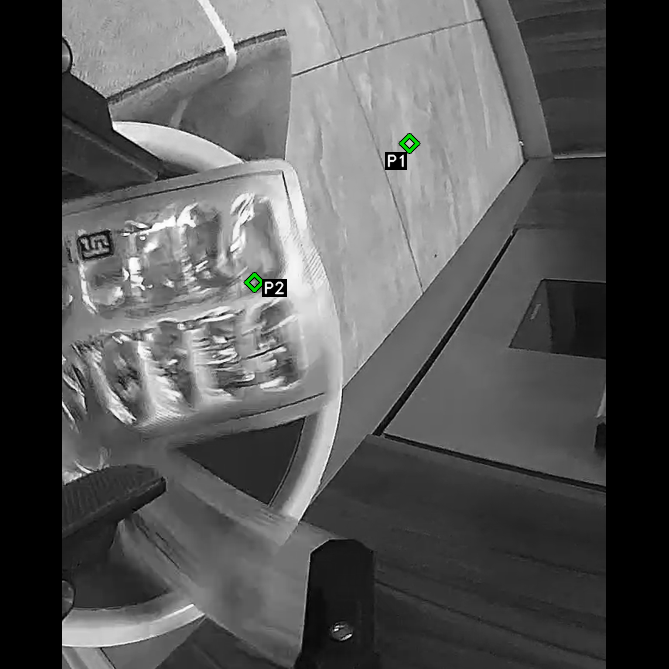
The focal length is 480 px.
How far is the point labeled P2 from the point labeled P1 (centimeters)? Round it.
roughly 78 cm
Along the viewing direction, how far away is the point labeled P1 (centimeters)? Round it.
Somewhere near 81 cm.
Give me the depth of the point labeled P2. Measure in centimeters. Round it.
It's 12 cm away.
